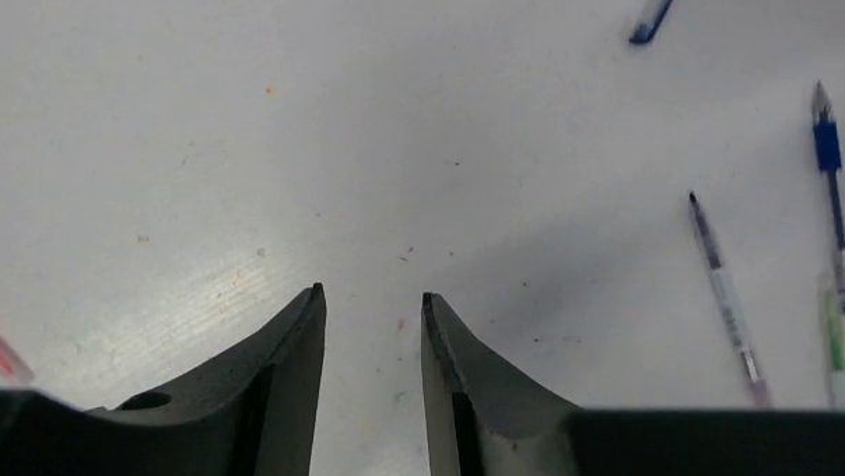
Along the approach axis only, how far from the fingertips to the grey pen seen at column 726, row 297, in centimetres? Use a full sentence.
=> The grey pen seen at column 726, row 297 lies ahead of the gripper tips, along the gripper axis, by 9.4 cm.
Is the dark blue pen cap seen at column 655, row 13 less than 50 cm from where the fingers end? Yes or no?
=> Yes.
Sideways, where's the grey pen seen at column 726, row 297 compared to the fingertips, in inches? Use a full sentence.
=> Compared with the fingertips, the grey pen seen at column 726, row 297 sits off to the side by 7.7 in right.
